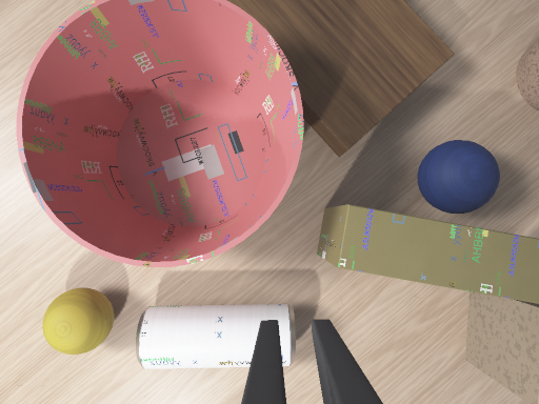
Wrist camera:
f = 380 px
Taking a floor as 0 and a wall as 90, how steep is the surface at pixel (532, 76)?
84 deg

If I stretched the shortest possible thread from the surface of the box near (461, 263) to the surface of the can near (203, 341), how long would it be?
52mm

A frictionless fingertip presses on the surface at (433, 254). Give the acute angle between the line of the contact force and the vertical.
0 deg

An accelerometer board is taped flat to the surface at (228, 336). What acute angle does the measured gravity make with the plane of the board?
75 deg

